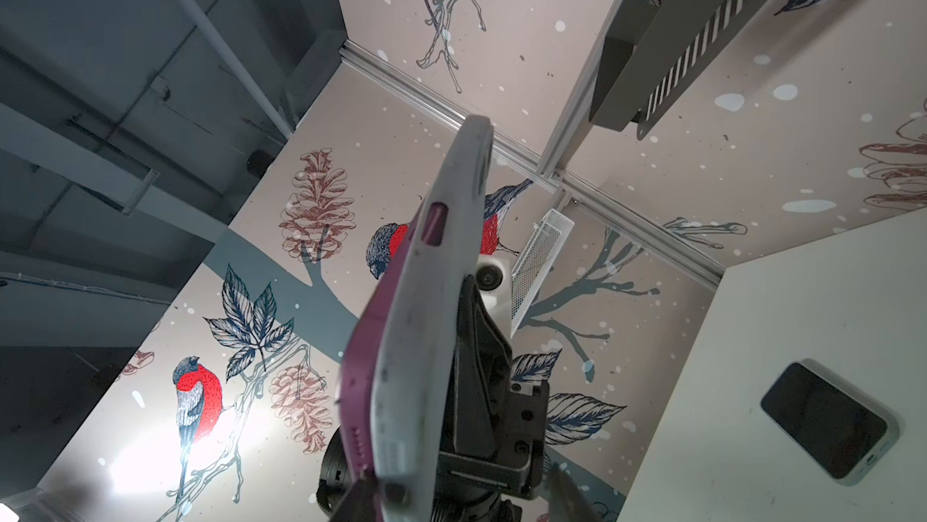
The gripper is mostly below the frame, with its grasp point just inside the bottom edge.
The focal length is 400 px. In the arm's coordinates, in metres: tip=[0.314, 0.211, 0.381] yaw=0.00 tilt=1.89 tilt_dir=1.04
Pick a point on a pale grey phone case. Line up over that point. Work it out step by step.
Pale grey phone case: pixel (425, 375)
Going straight down, the gripper lands at: (464, 492)
Error right in the picture ≈ 0.018 m, after correcting for the viewing angle (in raw pixels, the point is left of the landing spot)
Error up in the picture ≈ -0.018 m, after correcting for the viewing angle (in raw pixels, the point is above the landing spot)
Picture right, in the arm's axes = (cos(yaw), sin(yaw)) = (cos(0.00), sin(0.00)) = (1.000, 0.000)
Picture up, in the arm's axes = (-sin(yaw), cos(yaw)) = (0.000, 1.000)
Move = error right × picture right + error up × picture up = 0.018 × (1.000, 0.000) + (-0.018) × (0.000, 1.000) = (0.018, -0.018) m
New position = tip + move = (0.314, 0.211) + (0.018, -0.018) = (0.332, 0.193) m
Length of the move = √(0.018² + (-0.018)²) = 0.025 m
Lined up to begin with (within 0.02 m)? 0.025 ≥ 0.02, so no
